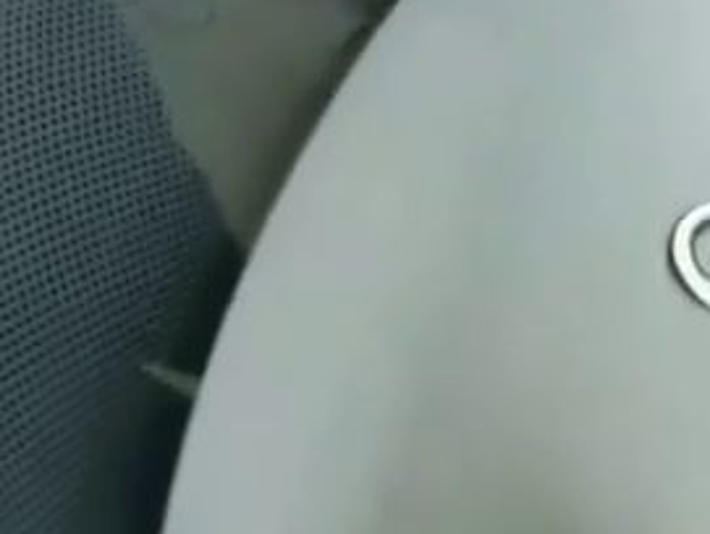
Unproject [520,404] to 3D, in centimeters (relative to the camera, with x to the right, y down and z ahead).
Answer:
(4.0, 3.4, 13.1)

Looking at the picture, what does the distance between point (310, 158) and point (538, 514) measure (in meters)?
0.137

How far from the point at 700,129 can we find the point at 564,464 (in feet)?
0.377

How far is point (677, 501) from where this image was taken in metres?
0.106

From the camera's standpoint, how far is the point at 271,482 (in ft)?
0.479

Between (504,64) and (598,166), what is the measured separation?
2.27 inches

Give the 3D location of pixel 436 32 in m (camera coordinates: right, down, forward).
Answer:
(0.025, -0.093, 0.207)

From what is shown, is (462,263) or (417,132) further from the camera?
(417,132)

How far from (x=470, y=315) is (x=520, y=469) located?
0.043 m

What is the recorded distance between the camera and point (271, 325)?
0.551ft

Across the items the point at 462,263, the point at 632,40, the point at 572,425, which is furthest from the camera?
the point at 632,40

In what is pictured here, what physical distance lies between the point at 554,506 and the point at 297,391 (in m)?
0.077

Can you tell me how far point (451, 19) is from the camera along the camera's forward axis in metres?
0.208

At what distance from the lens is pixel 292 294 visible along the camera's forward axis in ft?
0.558

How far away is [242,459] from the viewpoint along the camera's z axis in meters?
0.152

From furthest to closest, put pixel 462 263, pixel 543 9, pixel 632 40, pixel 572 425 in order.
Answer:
pixel 543 9 > pixel 632 40 > pixel 462 263 > pixel 572 425

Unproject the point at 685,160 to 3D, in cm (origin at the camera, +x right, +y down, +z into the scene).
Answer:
(9.6, -3.6, 14.6)

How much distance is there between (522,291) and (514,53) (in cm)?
9.7

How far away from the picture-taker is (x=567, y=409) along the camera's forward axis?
126 millimetres

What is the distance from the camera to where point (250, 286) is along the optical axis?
0.178 m

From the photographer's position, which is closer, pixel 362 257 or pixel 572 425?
pixel 572 425

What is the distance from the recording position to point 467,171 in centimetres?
16.9

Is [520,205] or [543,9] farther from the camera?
[543,9]
